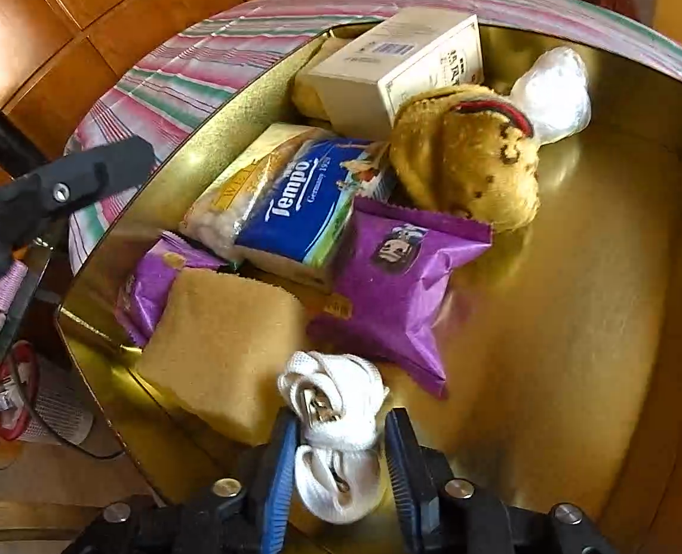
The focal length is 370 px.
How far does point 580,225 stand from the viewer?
14.3cm

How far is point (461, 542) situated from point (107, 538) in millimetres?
74

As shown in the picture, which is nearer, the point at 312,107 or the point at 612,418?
the point at 612,418

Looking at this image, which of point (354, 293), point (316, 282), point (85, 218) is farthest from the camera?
point (85, 218)

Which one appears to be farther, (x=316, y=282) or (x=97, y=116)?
(x=97, y=116)

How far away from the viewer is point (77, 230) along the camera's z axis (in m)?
0.283

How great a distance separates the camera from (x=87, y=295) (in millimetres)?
157

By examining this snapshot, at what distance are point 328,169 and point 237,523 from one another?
13.8 centimetres

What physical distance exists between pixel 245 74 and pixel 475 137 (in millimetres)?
314

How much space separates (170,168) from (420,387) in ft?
0.547

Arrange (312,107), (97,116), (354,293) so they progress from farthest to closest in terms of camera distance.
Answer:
1. (97,116)
2. (312,107)
3. (354,293)

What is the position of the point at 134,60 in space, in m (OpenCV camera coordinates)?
(-0.486, -0.537, 0.665)

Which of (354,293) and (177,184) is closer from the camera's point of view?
(354,293)

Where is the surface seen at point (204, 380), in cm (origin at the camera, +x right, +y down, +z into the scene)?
(-4.5, 3.3, 11.1)

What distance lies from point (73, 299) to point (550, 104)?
0.252 metres

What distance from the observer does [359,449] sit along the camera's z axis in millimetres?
96

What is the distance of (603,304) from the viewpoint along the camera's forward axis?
0.399 ft

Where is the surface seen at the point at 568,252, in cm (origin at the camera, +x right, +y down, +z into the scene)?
(9.9, -1.3, 13.8)

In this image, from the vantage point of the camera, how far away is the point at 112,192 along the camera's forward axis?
3.60 inches

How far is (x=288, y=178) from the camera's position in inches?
6.43

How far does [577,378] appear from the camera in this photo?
112mm

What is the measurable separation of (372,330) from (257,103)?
17.2 centimetres

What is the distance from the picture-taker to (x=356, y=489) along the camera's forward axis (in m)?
0.091
